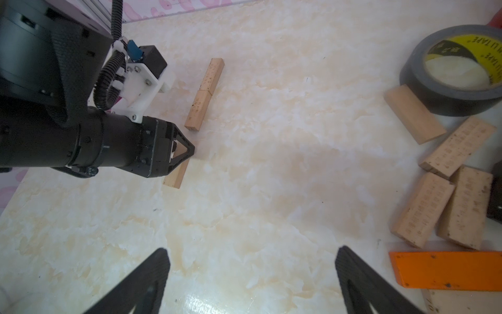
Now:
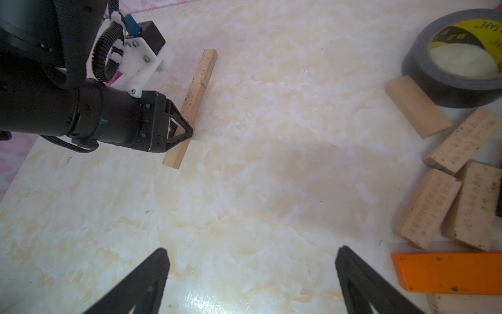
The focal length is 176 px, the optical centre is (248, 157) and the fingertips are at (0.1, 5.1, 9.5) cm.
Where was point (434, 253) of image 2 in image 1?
[429, 252]
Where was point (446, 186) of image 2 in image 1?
[440, 189]
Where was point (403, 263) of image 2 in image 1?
[400, 260]
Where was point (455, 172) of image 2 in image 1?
[449, 175]
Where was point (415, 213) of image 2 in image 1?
[412, 214]
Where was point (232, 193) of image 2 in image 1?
[237, 193]
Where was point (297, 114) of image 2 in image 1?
[300, 119]
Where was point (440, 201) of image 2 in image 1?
[435, 203]
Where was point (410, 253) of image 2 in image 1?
[406, 252]
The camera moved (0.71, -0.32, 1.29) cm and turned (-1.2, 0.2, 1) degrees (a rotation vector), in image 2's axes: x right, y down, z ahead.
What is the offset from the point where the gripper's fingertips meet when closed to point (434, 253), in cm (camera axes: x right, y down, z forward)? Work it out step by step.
In image 1: (429, 252)
Lens distortion: small
With the camera's turn undone = (429, 252) rotated by (1.2, -0.2, -1) degrees = (427, 244)
Parallax in y = 244 − 253 = -9 px, too small to triangulate
Depth ≈ 16.5 cm
Right of the camera ≈ 17.4 cm
Down from the camera ≈ 8.5 cm
Offset = (right, down, depth) − fingertips = (17.4, 8.5, 16.5) − (0.1, 5.1, 9.5) = (17.3, 3.4, 7.0) cm
Would closing now pinch that exact spot? no
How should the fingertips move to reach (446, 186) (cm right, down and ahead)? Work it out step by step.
In image 1: (440, 189)
Lens distortion: small
With the camera's turn undone = (440, 189) rotated by (1.2, -0.2, -1) degrees = (439, 182)
Parallax in x = 439 − 446 = -7 px, too small to triangulate
Depth ≈ 17.8 cm
Right of the camera ≈ 20.1 cm
Down from the camera ≈ 2.8 cm
Offset = (right, down, depth) − fingertips = (20.1, 2.8, 17.8) − (0.1, 5.1, 9.5) = (20.0, -2.3, 8.3) cm
Would closing now pinch that exact spot? no
